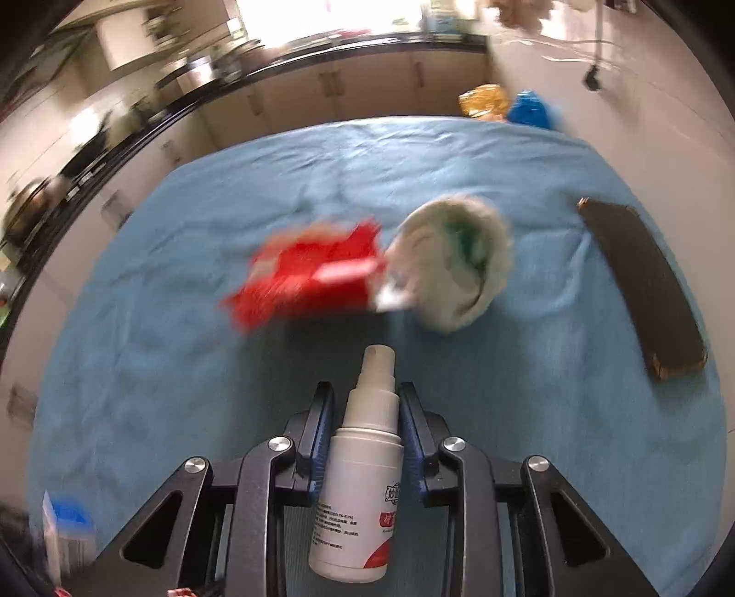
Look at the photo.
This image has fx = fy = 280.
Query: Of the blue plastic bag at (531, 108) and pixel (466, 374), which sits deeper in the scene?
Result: blue plastic bag at (531, 108)
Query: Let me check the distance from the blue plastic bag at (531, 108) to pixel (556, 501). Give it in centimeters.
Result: 78.6
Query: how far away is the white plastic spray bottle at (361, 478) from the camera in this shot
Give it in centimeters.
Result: 8.7
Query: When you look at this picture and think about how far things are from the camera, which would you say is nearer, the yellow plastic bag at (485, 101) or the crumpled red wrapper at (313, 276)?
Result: crumpled red wrapper
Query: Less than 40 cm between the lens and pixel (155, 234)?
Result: yes
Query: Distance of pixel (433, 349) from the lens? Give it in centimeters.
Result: 13.8
